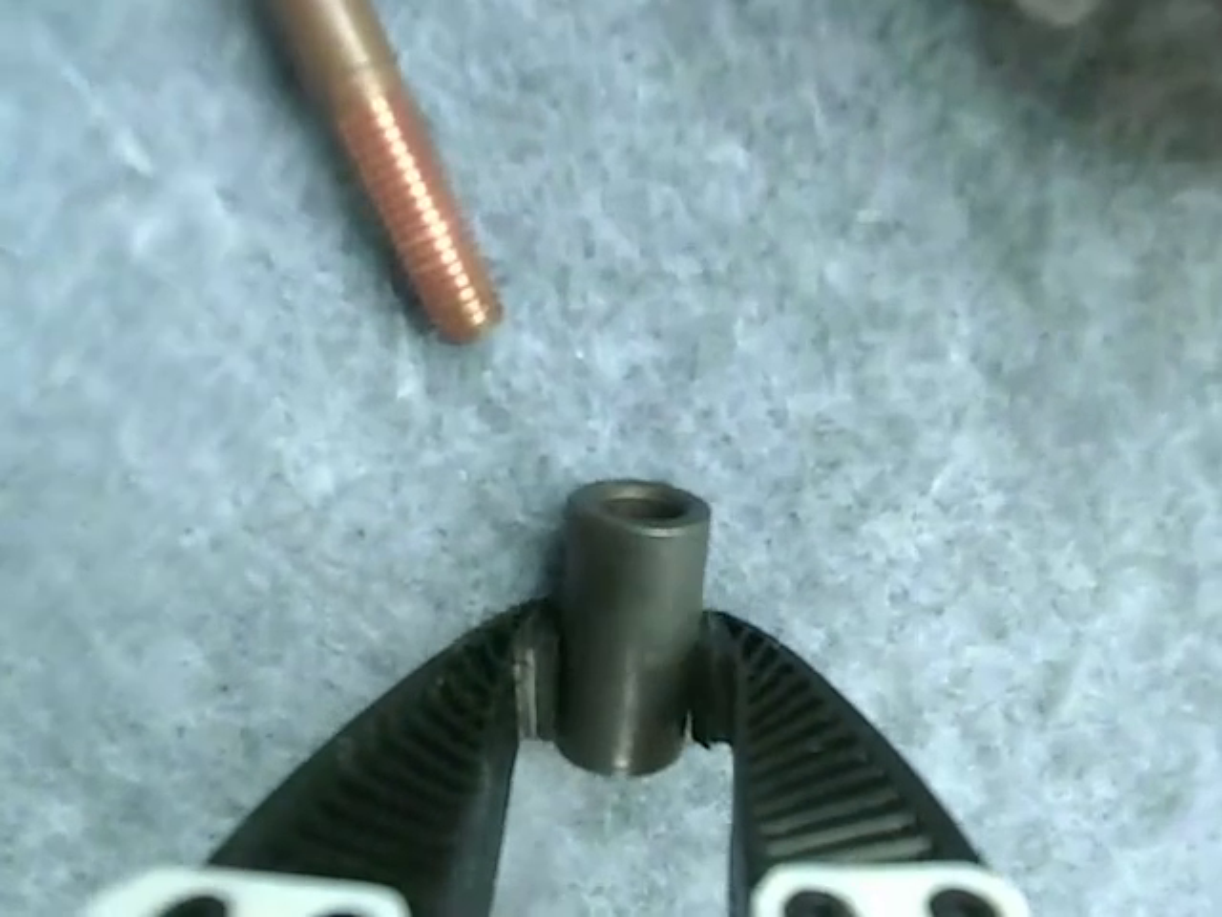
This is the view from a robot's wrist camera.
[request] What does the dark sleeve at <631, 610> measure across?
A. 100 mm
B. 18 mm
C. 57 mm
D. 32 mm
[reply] B. 18 mm
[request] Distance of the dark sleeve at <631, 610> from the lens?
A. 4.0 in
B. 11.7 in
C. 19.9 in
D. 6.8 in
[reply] A. 4.0 in
